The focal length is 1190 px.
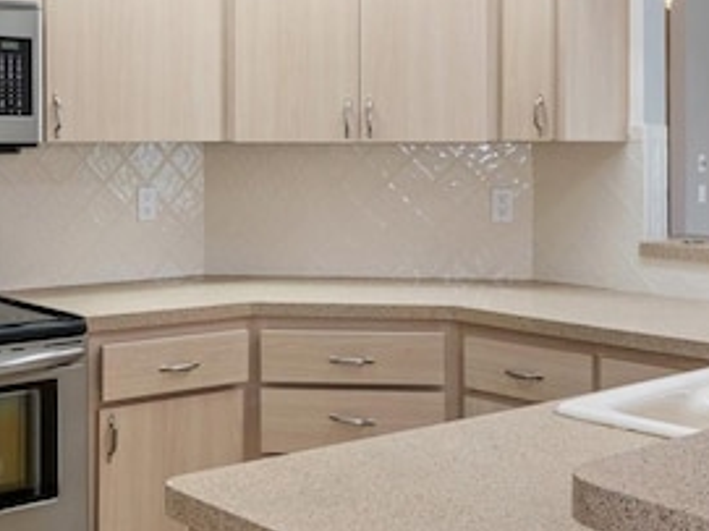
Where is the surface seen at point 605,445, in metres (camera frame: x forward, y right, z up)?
(1.82, 0.37, -0.26)

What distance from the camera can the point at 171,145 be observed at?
3.95 metres

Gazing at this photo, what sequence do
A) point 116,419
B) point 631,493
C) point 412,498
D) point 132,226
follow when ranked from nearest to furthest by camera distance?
point 631,493, point 412,498, point 116,419, point 132,226

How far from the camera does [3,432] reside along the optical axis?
2.95 metres

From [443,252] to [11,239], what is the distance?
1.42 metres

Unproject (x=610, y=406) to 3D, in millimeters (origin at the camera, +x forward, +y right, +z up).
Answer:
(2042, 426, -232)

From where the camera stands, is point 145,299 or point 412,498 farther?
point 145,299

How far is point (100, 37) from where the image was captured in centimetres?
341

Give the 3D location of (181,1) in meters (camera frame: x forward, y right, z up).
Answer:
(3.58, -0.53, 0.81)

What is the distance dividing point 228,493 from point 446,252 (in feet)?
8.37

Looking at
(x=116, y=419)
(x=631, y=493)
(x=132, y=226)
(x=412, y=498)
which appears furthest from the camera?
(x=132, y=226)

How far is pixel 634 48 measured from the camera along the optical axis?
3.75m

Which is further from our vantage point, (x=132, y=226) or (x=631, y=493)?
(x=132, y=226)

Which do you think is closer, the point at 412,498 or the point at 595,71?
the point at 412,498

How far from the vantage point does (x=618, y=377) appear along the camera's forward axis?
305 centimetres

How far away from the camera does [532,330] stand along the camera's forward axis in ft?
10.6

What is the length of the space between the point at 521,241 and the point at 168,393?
54.4 inches

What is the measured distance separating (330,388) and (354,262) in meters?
0.68

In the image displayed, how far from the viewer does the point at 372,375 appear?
3441 mm

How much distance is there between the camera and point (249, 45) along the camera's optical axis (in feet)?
12.0

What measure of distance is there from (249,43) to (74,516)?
1507mm

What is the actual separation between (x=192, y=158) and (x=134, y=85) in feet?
1.86

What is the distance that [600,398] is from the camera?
81.6 inches
